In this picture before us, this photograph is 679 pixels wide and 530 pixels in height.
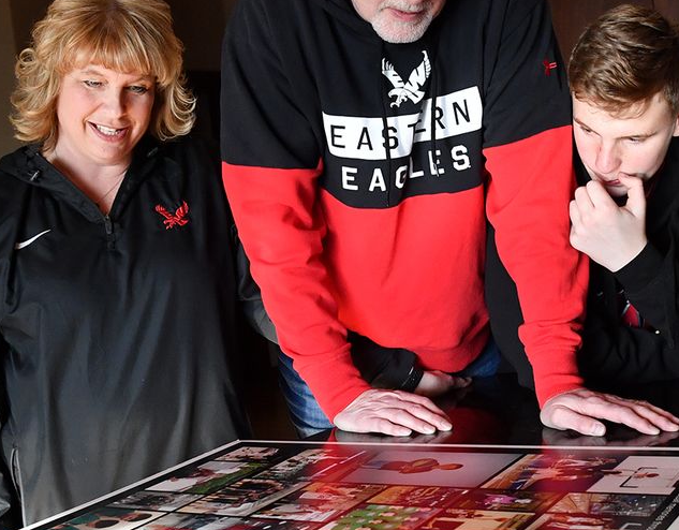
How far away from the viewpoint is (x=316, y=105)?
1.61m

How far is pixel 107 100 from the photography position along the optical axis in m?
1.76

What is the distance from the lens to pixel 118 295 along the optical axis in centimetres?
171

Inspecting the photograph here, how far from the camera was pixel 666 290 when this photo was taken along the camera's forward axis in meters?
1.46

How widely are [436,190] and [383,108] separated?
0.46 feet

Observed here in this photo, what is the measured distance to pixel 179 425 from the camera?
172 centimetres

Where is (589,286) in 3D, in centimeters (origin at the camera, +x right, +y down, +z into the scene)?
(35, 3, 157)

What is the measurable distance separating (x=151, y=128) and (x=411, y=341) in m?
0.58

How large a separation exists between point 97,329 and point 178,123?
399mm

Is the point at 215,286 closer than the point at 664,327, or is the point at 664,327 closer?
the point at 664,327

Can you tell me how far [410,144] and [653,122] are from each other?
1.08ft

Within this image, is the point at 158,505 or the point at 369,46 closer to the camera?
the point at 158,505

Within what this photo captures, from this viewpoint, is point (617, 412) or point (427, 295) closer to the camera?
point (617, 412)

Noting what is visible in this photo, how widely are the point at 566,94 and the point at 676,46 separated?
15 centimetres

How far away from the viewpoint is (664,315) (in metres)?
1.46

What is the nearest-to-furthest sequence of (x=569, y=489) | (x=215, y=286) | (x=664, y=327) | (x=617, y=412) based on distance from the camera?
(x=569, y=489), (x=617, y=412), (x=664, y=327), (x=215, y=286)

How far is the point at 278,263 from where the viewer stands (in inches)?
61.5

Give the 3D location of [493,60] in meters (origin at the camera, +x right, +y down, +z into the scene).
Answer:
(0.22, -0.29, 1.60)

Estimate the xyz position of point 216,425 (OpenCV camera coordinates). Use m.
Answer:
(-0.19, 0.25, 1.75)

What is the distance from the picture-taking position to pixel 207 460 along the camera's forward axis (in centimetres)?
123

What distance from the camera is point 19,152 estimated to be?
1.78 meters

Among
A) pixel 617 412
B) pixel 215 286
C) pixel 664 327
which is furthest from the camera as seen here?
pixel 215 286

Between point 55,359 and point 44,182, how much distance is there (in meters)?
0.28
